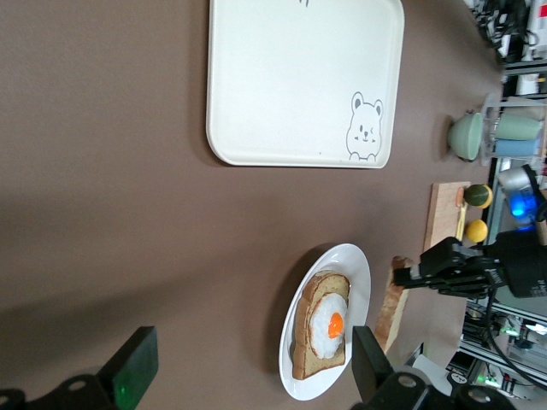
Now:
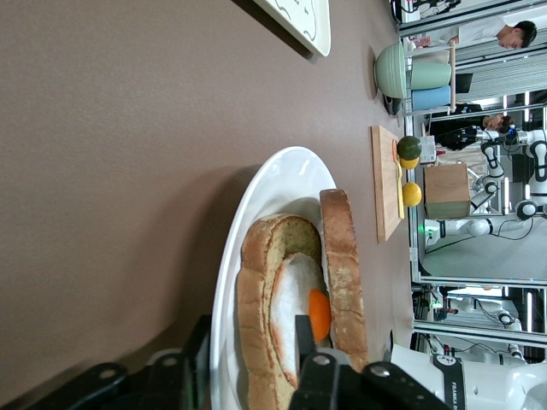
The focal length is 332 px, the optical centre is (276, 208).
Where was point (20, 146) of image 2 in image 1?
[241, 262]
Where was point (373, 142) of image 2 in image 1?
[432, 196]
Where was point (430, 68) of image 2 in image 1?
[518, 123]
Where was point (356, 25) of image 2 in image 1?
[431, 109]
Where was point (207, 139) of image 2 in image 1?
[296, 241]
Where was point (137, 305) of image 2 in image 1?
[260, 309]
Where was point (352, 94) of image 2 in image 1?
[413, 168]
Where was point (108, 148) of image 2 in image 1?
[261, 256]
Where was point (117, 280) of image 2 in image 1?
[256, 300]
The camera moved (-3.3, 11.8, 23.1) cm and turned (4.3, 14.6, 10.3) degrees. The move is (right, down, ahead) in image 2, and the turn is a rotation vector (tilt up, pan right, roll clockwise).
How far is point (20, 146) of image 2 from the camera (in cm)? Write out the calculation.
Match in image 1: (241, 262)
Lens distortion: small
Corrected for the turn = (241, 262) rotated by (-4.3, -14.6, -10.3) degrees = (164, 306)
Parallax in y = 306 − 146 = 160 px
Pixels from centre = 306 − 208 = 98 px
Depth = (focal length × move down − pixels from centre × move ahead) / parallax = (332 × 11.8 − 98 × 23.1) / 160 = (3917.6 − 2263.8) / 160 = 1653.8 / 160 = 10.3 cm
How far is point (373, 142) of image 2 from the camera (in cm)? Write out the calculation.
Match in image 1: (432, 196)
Lens distortion: small
Corrected for the turn = (432, 196) rotated by (-4.3, -14.6, -10.3) degrees = (336, 203)
Parallax in y = 203 − 142 = 61 px
Pixels from centre = 203 − 208 = -5 px
Depth = (focal length × move down − pixels from centre × move ahead) / parallax = (332 × 11.8 − (-5) × 23.1) / 61 = (3917.6 − (-115.5)) / 61 = 4033.1 / 61 = 66.1 cm
